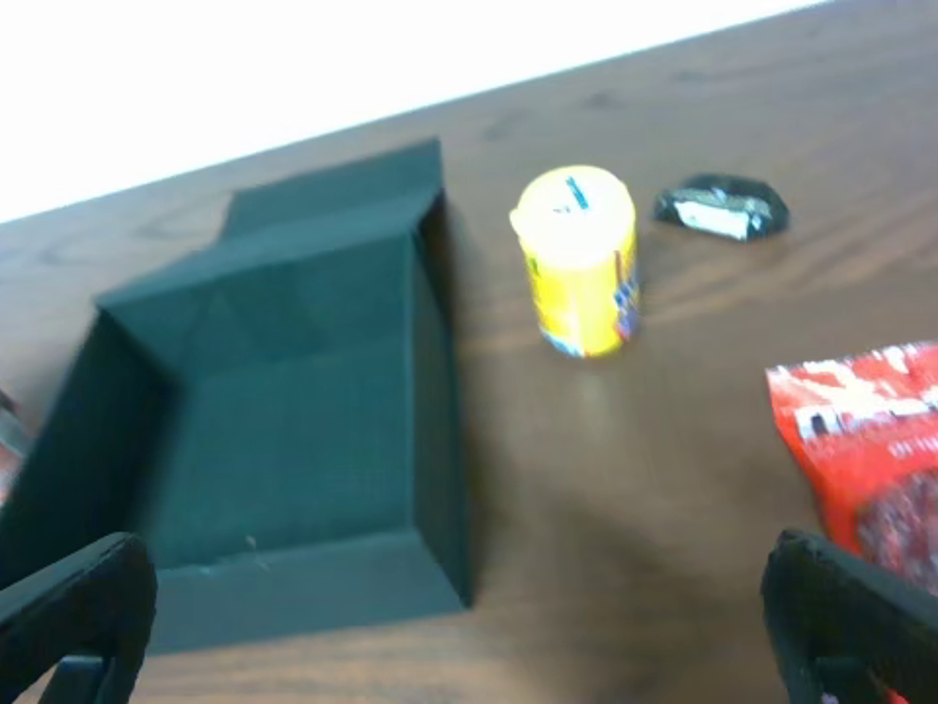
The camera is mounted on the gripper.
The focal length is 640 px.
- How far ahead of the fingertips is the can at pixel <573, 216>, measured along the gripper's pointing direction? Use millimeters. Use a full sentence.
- The approach-axis offset between the TCP and the can at pixel <573, 216> is 226 millimeters.
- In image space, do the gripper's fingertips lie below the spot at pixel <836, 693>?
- No.
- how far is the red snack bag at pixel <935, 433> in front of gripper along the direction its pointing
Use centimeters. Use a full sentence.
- Counting only the direction the gripper points, the red snack bag at pixel <935, 433> is ahead of the jaw tips by 14.3 centimeters.
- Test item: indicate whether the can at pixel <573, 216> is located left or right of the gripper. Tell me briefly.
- The can at pixel <573, 216> lies to the gripper's right.
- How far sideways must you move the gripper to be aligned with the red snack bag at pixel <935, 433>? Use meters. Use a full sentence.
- The side offset from the fingertips to the red snack bag at pixel <935, 433> works out to 0.190 meters right.
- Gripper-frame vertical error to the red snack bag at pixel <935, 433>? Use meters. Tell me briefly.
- Shift 0.063 meters down.
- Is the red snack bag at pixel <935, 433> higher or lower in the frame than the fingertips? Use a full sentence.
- The red snack bag at pixel <935, 433> is higher in the frame.
